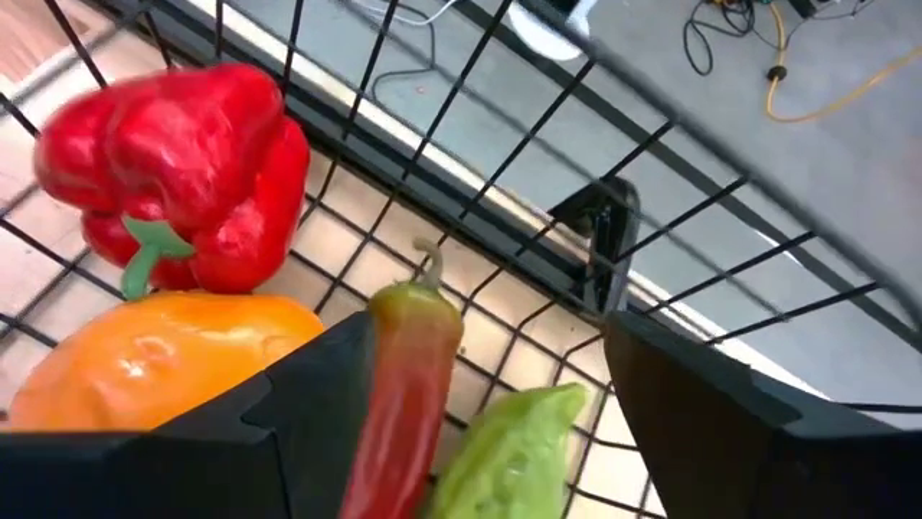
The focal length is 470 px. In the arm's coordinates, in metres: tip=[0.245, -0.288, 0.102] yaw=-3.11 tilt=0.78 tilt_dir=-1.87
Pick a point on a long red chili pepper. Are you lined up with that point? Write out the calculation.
Long red chili pepper: pixel (408, 397)
Going straight down, the gripper lands at: (428, 374)
Error right in the image ≈ -0.008 m
Error up in the image ≈ -0.009 m
Image right, in the arm's axes = (cos(yaw), sin(yaw)) = (cos(-3.11), sin(-3.11)) = (-1.000, -0.032)
Image up, in the arm's axes = (-sin(yaw), cos(yaw)) = (0.032, -1.000)
Move = error right · image right + error up · image up = -0.008 · (-1.000, -0.032) + (-0.009) · (0.032, -1.000) = (0.008, 0.009) m
New position = tip + move = (0.245, -0.288) + (0.008, 0.009) = (0.253, -0.279) m
Distance to move = √(0.008² + 0.009²) = 0.012 m
Lined up (within 0.02 m)? 0.012 < 0.02, so yes
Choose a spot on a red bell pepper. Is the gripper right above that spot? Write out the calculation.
Red bell pepper: pixel (180, 152)
Going straight down, the gripper lands at: (428, 374)
Error right in the image ≈ -0.084 m
Error up in the image ≈ 0.052 m
Image right, in the arm's axes = (cos(yaw), sin(yaw)) = (cos(-3.11), sin(-3.11)) = (-1.000, -0.032)
Image up, in the arm's axes = (-sin(yaw), cos(yaw)) = (0.032, -1.000)
Move = error right · image right + error up · image up = -0.084 · (-1.000, -0.032) + 0.052 · (0.032, -1.000) = (0.086, -0.049) m
New position = tip + move = (0.245, -0.288) + (0.086, -0.049) = (0.331, -0.337) m
Distance to move = √(0.086² + (-0.049)²) = 0.099 m
Lined up (within 0.02 m)? 0.099 ≥ 0.02, so no
